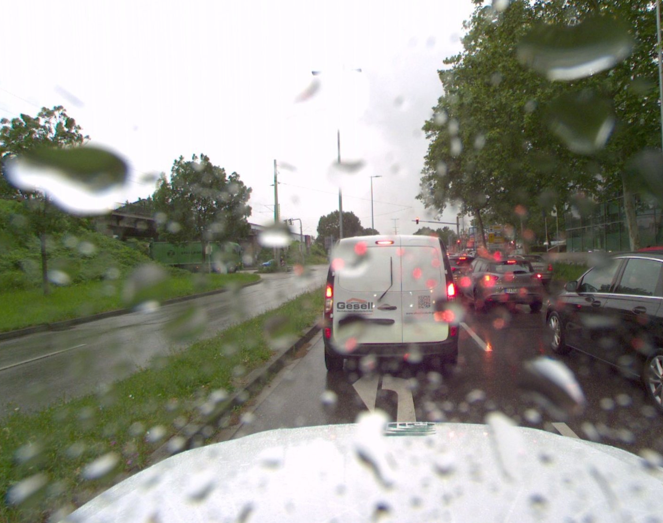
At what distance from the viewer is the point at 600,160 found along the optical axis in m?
16.3

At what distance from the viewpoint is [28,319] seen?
13.8m

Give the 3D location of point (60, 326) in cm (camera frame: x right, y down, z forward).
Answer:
(-750, 181, 1412)

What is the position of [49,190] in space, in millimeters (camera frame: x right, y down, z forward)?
(-11062, -2830, 19911)

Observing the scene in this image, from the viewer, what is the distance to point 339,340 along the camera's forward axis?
18.4 ft

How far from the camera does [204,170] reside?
33.0m

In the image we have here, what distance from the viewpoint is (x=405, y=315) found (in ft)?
18.1

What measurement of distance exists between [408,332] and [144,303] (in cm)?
1553

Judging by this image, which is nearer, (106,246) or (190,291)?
(190,291)

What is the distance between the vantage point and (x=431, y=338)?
548 cm

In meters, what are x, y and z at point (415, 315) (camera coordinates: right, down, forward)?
(1.06, 0.65, 5.48)

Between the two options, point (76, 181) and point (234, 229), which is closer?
point (76, 181)

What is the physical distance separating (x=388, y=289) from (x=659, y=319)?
9.44ft

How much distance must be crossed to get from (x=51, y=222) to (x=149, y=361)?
45.4 ft

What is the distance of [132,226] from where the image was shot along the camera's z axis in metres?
51.9

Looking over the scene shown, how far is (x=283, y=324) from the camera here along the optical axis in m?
8.03

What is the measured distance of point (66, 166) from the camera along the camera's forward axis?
1931 centimetres

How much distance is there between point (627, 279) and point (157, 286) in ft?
80.9

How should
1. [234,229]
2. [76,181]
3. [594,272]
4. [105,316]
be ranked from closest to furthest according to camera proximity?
[594,272]
[105,316]
[76,181]
[234,229]

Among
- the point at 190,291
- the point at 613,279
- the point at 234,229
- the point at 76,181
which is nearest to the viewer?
the point at 613,279

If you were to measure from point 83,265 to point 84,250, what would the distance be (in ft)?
11.1

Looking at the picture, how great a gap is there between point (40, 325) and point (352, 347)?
37.0ft
